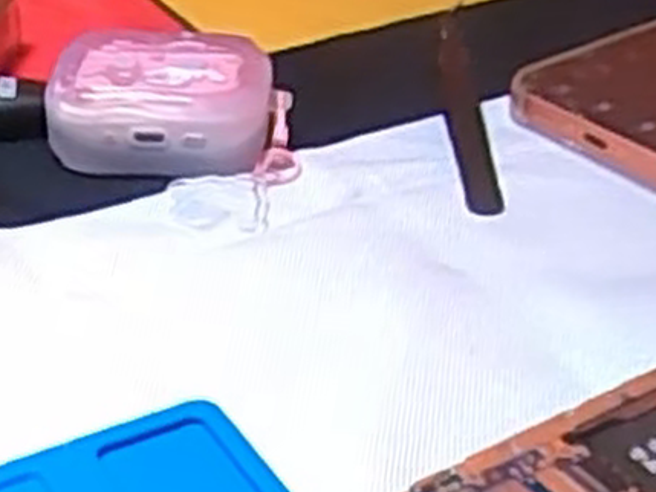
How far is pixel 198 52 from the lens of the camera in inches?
14.16

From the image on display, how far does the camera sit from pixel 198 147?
346 mm

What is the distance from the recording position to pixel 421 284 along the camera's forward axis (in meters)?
0.312

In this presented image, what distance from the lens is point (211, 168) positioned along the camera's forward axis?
1.149 ft

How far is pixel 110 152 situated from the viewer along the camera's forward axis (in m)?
0.350

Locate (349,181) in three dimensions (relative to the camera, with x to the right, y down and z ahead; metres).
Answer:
(0.005, -0.018, 0.352)

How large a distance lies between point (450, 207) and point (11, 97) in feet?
0.456

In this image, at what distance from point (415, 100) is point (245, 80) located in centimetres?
6.7

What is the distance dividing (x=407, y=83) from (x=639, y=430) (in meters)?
0.179

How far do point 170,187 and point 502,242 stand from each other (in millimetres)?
94

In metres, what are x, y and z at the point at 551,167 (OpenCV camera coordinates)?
(0.064, -0.023, 0.366)

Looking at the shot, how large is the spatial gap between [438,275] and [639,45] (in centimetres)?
14.5

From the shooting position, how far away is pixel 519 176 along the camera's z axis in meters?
0.363

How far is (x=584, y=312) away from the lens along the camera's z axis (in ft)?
0.999

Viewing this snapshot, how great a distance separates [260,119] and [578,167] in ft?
0.306

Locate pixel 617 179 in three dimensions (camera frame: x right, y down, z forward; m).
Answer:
(0.081, -0.019, 0.358)

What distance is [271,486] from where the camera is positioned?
24.0 cm

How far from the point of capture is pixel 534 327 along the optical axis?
0.990ft
